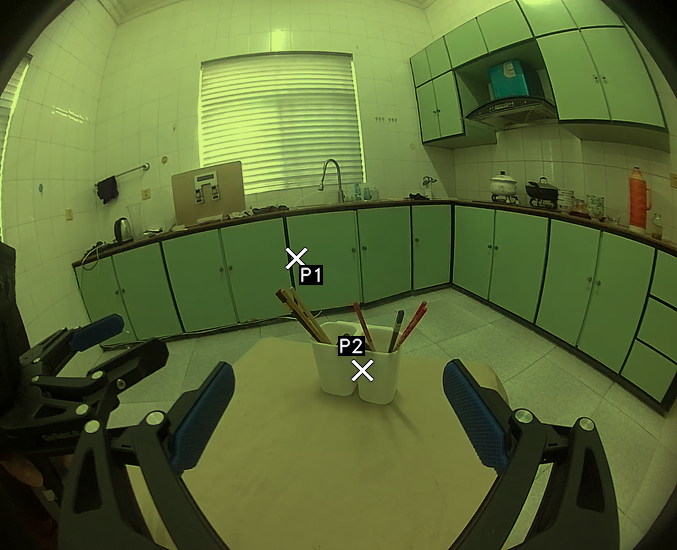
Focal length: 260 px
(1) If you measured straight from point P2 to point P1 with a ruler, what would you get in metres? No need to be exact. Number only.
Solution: 1.4
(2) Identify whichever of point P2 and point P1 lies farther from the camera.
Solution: point P1
